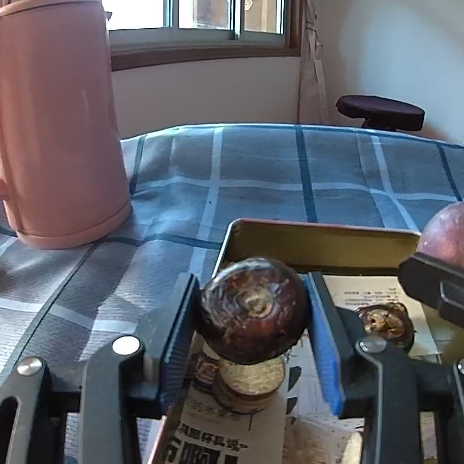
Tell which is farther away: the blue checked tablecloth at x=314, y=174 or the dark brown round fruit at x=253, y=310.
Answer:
Farther: the blue checked tablecloth
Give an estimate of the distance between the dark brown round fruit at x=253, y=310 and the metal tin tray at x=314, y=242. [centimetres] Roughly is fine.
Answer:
roughly 16 centimetres
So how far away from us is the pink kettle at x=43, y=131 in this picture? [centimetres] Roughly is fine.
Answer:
Approximately 24 centimetres.
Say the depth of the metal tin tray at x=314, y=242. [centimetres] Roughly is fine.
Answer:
Roughly 25 centimetres.
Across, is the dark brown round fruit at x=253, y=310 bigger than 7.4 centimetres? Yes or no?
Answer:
no
